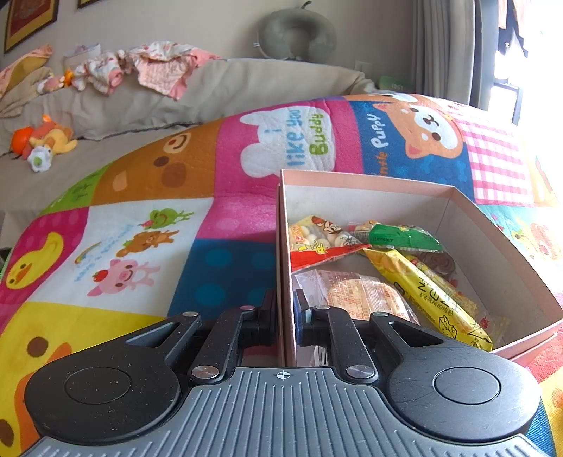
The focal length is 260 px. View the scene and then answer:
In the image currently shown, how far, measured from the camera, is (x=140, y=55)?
0.739m

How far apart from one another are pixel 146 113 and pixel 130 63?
0.774 ft

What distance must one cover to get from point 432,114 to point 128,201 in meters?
0.500

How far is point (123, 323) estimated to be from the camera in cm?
16.0

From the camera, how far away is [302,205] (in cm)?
24.9

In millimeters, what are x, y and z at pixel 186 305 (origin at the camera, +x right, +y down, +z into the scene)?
(-72, 55, 182)

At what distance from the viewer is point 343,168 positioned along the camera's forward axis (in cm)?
33.7

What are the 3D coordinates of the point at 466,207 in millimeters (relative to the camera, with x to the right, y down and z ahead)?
(187, -25, 220)

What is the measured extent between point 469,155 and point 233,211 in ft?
1.254

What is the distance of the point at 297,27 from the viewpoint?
2.810 feet

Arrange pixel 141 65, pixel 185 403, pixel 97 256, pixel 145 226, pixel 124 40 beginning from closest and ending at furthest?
pixel 185 403 → pixel 97 256 → pixel 145 226 → pixel 141 65 → pixel 124 40

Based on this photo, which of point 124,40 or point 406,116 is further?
point 124,40

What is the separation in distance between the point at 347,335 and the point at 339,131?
32.7 cm

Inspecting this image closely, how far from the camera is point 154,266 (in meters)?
0.215

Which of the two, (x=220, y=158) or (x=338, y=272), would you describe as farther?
(x=220, y=158)

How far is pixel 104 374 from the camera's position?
0.050m

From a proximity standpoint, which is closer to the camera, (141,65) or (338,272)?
(338,272)

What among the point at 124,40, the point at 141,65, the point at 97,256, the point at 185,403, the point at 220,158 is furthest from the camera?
the point at 124,40

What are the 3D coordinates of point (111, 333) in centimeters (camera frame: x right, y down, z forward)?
(-12.4, 7.3, 15.1)

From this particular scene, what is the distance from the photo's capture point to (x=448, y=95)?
0.656m

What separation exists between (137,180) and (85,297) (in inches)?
7.70

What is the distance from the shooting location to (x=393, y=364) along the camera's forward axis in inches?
2.51

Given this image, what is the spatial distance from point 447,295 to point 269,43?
109.1cm
